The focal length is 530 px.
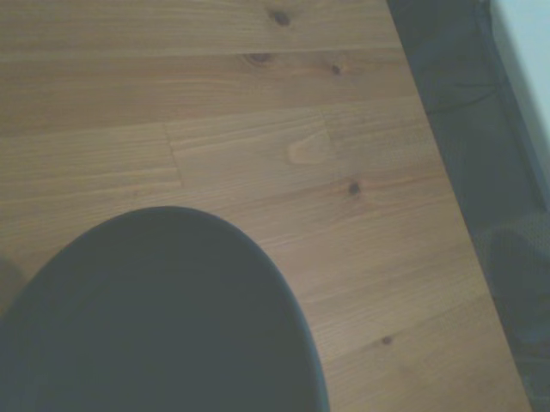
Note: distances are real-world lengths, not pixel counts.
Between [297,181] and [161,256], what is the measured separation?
7.26 inches

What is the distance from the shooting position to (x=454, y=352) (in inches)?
16.63

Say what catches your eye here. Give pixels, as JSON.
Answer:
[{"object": "plate", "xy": [154, 318]}]

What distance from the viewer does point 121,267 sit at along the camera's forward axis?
230 millimetres

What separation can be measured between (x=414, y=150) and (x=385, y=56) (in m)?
0.09

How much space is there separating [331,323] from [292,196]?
0.10 meters

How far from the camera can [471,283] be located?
452 mm

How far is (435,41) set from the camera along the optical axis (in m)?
0.79

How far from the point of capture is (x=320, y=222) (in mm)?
391

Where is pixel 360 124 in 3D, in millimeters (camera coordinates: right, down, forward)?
(72, -69, 436)

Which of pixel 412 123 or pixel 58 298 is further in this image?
pixel 412 123

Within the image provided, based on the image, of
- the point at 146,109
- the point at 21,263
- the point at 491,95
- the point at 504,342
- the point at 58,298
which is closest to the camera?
the point at 58,298

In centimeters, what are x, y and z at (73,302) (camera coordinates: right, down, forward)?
(-8.9, 4.2, 23.7)

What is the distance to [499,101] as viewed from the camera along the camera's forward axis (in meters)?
0.71

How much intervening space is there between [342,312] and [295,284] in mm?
42

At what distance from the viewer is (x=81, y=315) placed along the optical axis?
0.24 metres

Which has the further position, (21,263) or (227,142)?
(227,142)

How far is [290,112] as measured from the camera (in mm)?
403
